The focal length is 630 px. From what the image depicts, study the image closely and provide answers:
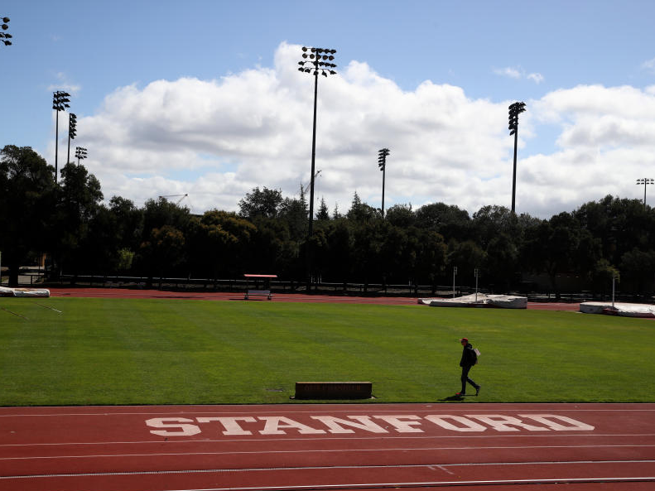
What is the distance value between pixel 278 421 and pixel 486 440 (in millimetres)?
5491

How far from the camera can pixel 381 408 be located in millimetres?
19337

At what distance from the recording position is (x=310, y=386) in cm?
2000

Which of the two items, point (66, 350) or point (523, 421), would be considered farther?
point (66, 350)

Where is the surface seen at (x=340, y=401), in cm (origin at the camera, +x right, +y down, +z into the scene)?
(42, 492, 2004)

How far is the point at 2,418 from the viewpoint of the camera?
16.7 m

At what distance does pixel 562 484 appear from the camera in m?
13.1

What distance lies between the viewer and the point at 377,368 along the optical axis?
84.3ft

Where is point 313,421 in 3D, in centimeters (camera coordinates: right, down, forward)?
(-39, 486, 1748)

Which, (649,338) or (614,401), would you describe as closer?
(614,401)

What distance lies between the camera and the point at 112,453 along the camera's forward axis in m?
14.1

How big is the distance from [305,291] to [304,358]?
1928 inches

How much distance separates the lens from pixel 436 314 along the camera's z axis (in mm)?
50461

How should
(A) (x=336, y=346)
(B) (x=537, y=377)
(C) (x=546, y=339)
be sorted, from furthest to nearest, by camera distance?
(C) (x=546, y=339), (A) (x=336, y=346), (B) (x=537, y=377)

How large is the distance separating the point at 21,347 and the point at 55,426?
39.6ft

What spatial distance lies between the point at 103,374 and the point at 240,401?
5976 millimetres

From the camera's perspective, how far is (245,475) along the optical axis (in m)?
12.9

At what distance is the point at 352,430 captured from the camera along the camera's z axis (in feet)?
55.0

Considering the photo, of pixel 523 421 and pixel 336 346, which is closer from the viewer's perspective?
pixel 523 421

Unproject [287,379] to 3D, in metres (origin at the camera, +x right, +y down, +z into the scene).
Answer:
(-1.43, 4.81, 22.73)

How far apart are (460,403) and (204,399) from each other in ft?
26.6

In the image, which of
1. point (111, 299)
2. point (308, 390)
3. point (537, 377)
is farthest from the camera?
point (111, 299)

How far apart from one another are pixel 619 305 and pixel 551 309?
6562mm
